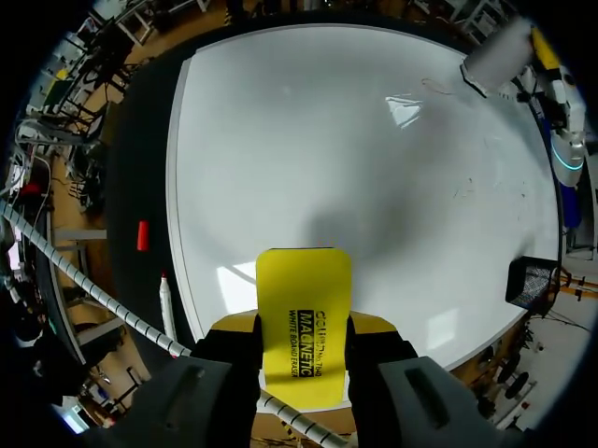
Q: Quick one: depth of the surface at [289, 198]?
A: Estimated at 0.189 meters.
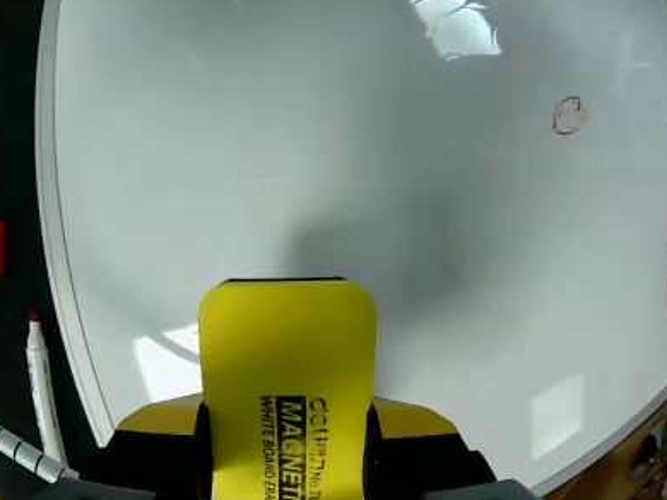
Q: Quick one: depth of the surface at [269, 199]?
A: Estimated at 0.184 meters.
